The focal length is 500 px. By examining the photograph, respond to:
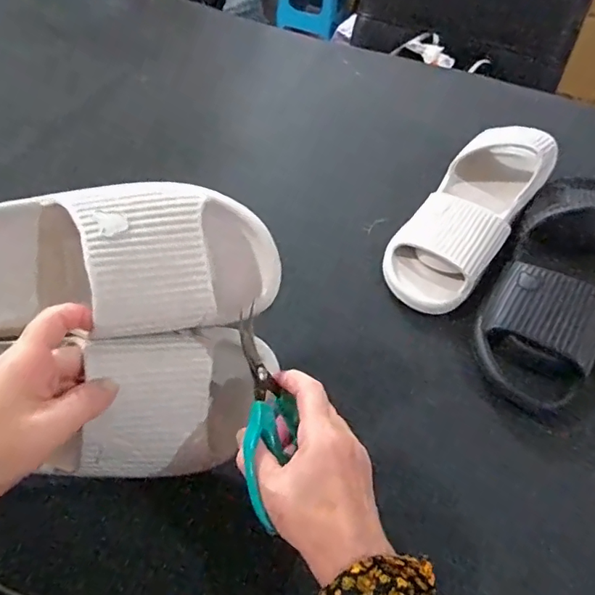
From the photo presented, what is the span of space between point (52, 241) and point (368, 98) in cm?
66.9

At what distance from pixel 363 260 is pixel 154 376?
333 mm

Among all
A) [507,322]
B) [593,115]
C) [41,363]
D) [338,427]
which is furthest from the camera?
[593,115]

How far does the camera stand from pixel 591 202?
0.559 metres

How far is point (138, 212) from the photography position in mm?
353

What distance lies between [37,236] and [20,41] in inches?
26.31

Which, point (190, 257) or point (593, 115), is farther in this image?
point (593, 115)

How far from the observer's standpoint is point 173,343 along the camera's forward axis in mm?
358

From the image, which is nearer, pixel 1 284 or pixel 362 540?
pixel 362 540

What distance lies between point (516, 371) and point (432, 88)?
0.611 m

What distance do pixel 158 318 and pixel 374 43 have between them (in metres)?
1.242

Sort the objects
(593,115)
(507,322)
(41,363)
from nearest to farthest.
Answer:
(41,363), (507,322), (593,115)

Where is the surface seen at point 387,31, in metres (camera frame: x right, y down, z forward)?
(0.238, -0.700, 1.313)

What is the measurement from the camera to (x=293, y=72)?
903 mm

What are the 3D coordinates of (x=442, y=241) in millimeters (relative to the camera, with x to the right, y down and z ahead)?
(167, -64, 574)

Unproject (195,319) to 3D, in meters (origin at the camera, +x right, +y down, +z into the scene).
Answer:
(-0.075, 0.016, 0.367)

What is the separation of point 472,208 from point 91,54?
2.257 feet

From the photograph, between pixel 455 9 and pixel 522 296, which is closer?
pixel 522 296

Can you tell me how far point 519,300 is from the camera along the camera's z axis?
20.09 inches

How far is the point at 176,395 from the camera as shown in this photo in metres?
0.359

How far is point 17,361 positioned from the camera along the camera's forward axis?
0.288 m

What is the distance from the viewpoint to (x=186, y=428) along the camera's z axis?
36.7cm

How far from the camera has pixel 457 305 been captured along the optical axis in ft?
1.782
